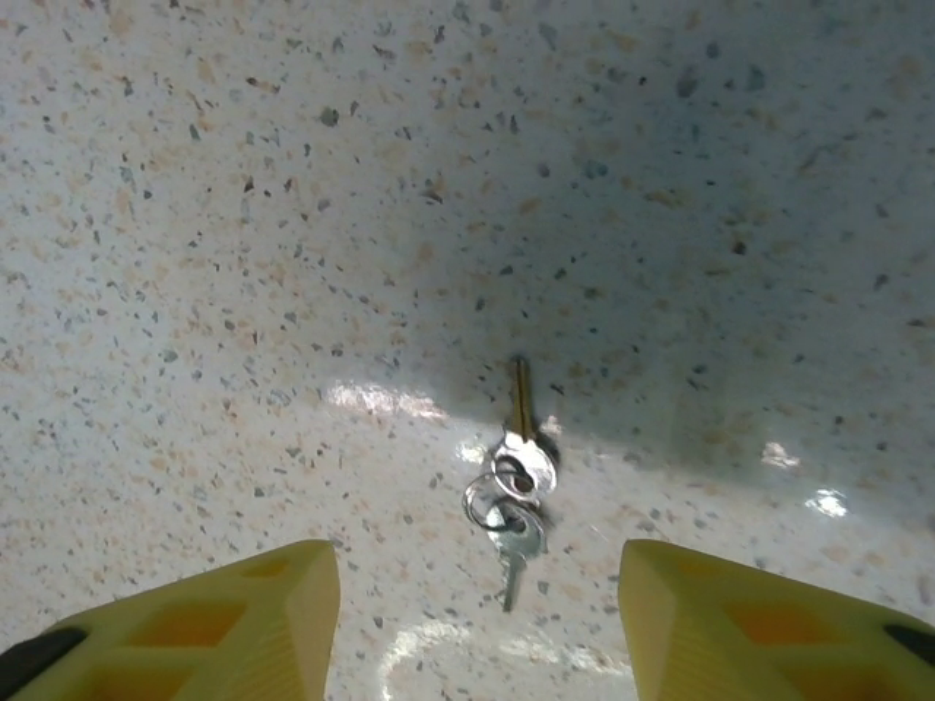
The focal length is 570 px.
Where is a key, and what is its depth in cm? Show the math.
Position in the image: (520, 544)
Edges: (500, 557), (545, 548)
Size in the image = √((545 - 500)² + (557 - 548)²) = 46 px
Actual size ≈ 1.0 cm
Distance = focal length · actual size / size in the image = 570 · 1.0 / 46 = 12.4 cm
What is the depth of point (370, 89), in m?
0.10
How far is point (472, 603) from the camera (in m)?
0.13
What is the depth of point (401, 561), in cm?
13.6
